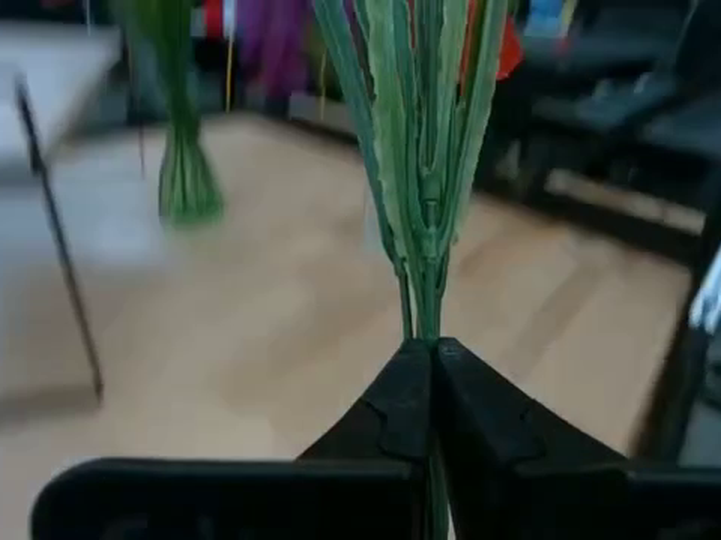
1. Find the distance between point (454, 500) and the camera. In centimetres, please. Leave out the unit.
8.0
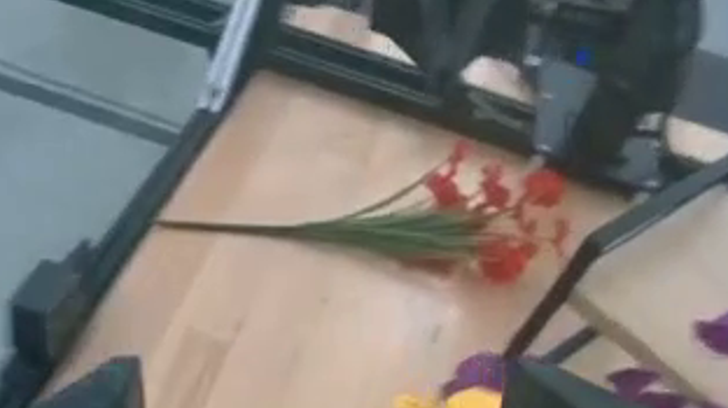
2. Find the distance between point (628, 234) and the camera. In centimetres, please. Leave out the unit.
45.8
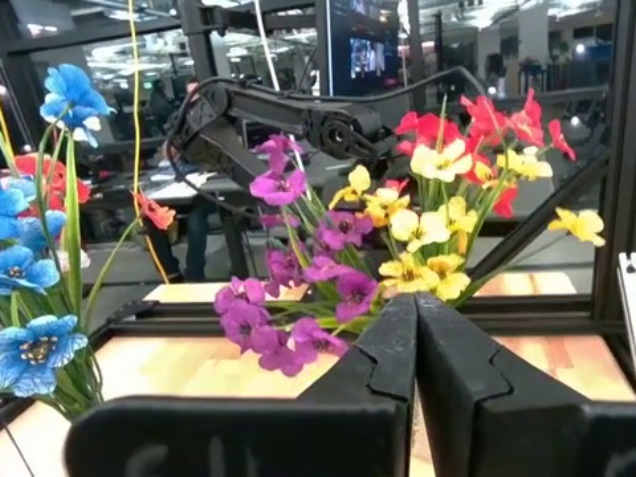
3. Find the distance between point (581, 48) and the camera. In centimetres, please. Leave out the unit.
233.5
